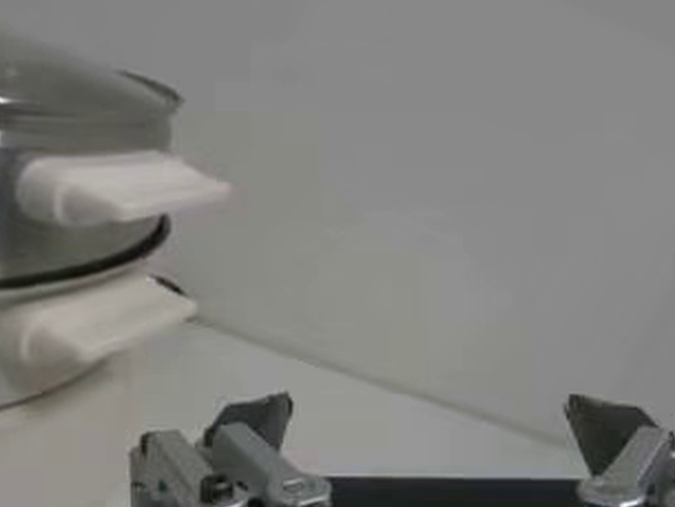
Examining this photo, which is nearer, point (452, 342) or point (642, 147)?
point (642, 147)

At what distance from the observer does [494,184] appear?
0.547 metres

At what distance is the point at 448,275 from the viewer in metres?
0.573

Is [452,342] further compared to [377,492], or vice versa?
[452,342]

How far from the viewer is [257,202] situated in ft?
2.052

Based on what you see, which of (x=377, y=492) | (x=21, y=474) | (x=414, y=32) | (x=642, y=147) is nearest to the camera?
(x=377, y=492)

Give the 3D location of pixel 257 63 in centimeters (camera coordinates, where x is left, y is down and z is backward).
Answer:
(6.6, -16.0, -61.3)

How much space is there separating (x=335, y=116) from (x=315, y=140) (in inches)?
1.03

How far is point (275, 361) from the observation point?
61.6 centimetres

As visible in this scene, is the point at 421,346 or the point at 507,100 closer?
the point at 507,100

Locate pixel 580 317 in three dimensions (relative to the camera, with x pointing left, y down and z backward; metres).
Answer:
(-0.186, 0.049, -0.540)

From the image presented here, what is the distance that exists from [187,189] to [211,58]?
0.348m

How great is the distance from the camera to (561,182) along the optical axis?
0.528 m

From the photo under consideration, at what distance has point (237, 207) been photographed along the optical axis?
0.634 metres

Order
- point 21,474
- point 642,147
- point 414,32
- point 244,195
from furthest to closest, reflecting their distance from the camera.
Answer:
point 244,195
point 414,32
point 642,147
point 21,474

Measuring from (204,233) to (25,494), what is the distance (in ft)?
1.109

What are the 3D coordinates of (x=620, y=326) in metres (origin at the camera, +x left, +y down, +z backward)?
(-0.213, 0.055, -0.530)

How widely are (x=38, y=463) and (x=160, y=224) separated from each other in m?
0.132

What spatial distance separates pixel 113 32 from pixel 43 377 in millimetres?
431

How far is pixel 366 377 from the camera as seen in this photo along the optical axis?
61.3 cm

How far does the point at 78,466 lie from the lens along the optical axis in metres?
0.366

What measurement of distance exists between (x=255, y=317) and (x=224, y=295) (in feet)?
0.114

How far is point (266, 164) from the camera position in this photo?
617 millimetres
